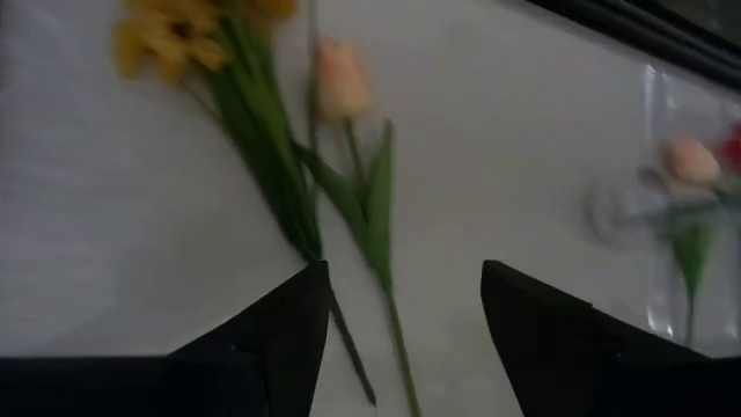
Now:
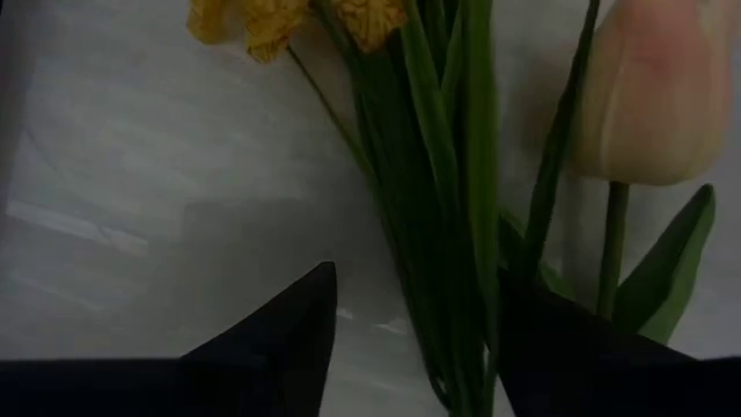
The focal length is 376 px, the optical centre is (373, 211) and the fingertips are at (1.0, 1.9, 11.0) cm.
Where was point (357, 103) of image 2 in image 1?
[218, 104]
